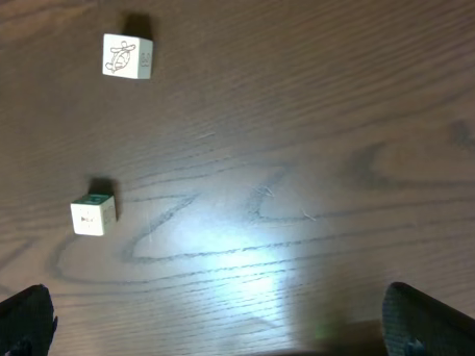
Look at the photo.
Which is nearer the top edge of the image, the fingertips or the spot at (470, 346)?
the fingertips
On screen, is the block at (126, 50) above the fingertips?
yes
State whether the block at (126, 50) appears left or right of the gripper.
left
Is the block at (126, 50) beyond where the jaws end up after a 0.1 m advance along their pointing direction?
yes
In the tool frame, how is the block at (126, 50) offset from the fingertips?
left: 0.067 m / up: 0.058 m / forward: 0.203 m
